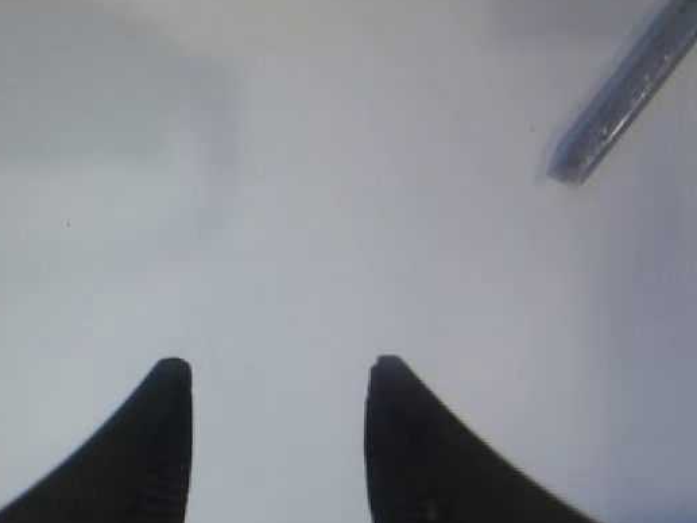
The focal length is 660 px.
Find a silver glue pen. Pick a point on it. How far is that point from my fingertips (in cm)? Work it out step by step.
Where the fingertips would meet: pixel (279, 403), depth ≈ 12.0 cm
Silver glue pen: pixel (630, 89), depth ≈ 29.4 cm
Ahead = object depth - fingertip depth = 29.4 - 12.0 = 17.4 cm
Right of the fingertips ≈ 15.8 cm
Down from the fingertips ≈ -9.3 cm
Distance = sqrt(ahead^2 + right^2 + down^2) = sqrt(17.4^2 + 15.8^2 + (-9.3)^2) = 25.3 cm
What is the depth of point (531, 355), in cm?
31.5
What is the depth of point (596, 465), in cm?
31.8
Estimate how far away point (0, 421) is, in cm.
33.2
